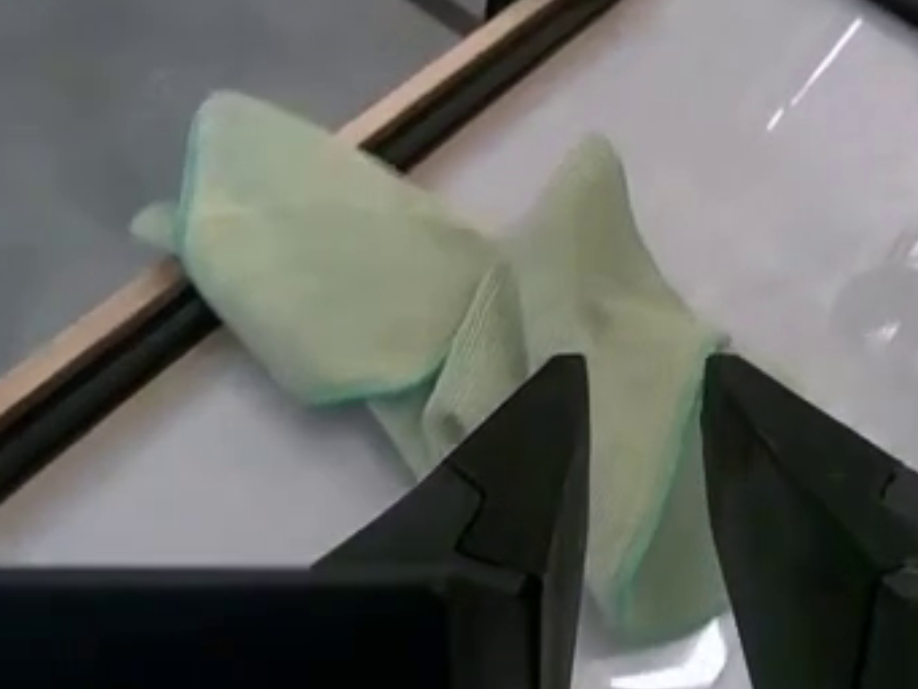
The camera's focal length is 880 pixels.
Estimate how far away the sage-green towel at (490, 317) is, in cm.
40.1
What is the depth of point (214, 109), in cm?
41.0
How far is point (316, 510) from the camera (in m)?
0.351
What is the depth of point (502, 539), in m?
0.062
